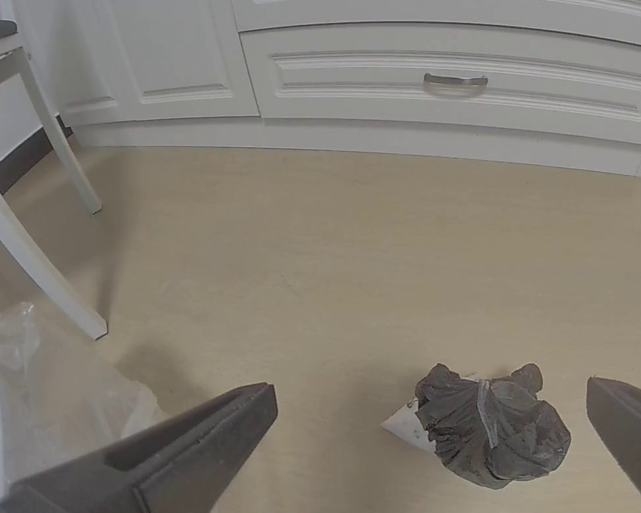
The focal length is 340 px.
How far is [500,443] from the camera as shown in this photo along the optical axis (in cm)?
16.2

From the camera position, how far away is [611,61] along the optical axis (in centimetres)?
33.8

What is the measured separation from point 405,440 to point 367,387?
0.231 feet

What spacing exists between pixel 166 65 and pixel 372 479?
0.828 metres

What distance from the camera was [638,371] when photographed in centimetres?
26.8

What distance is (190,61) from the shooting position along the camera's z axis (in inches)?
25.77

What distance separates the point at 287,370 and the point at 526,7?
58.8 cm

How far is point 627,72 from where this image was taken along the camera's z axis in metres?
0.336

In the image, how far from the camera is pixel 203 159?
0.800 m

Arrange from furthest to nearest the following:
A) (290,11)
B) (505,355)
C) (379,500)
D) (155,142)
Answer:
(155,142)
(290,11)
(505,355)
(379,500)

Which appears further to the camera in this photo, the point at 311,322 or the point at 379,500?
the point at 311,322

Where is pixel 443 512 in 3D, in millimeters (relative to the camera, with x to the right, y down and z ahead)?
(96, 240, 262)

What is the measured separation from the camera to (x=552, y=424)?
0.485 ft

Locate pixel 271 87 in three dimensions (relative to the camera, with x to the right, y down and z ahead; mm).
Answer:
(-109, -324, 633)

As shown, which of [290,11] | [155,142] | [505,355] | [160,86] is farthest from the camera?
[155,142]

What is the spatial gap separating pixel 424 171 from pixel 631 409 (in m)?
0.591

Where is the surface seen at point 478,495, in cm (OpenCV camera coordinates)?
(13.0, 22.9, 26.1)

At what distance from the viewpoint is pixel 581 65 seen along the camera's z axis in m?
0.367

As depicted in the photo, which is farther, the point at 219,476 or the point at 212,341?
the point at 212,341

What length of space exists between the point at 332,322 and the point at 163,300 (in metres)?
0.272

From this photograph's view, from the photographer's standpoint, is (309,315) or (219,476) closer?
(219,476)

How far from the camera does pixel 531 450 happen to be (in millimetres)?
143

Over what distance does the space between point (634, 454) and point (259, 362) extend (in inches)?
15.80
